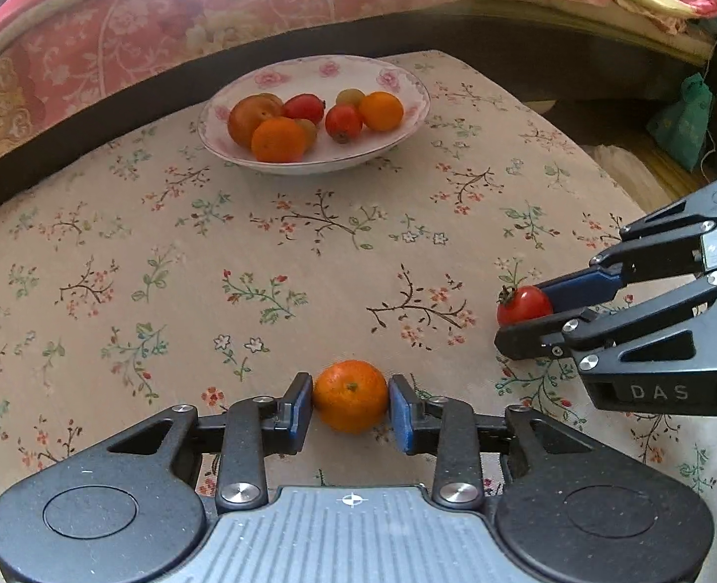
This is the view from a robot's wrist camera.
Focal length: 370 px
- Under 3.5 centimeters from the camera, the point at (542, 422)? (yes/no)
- no
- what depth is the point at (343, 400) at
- 13.6 centimeters
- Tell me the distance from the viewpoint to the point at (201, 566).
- 3.8 centimeters
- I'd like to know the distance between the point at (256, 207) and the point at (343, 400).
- 15.4 centimeters
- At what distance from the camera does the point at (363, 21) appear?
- 32.7 centimeters
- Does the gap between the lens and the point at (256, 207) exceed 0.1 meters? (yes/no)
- yes
